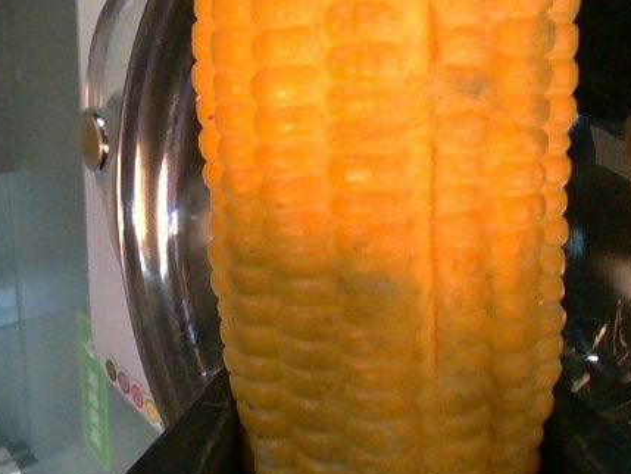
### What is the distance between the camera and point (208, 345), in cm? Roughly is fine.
roughly 22 cm

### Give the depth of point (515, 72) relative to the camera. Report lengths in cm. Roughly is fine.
roughly 6 cm

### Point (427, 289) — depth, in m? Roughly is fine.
roughly 0.07 m

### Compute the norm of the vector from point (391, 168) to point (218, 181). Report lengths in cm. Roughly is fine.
roughly 2 cm

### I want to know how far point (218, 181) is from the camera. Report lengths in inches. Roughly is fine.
roughly 3 in

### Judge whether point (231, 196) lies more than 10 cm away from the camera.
nope

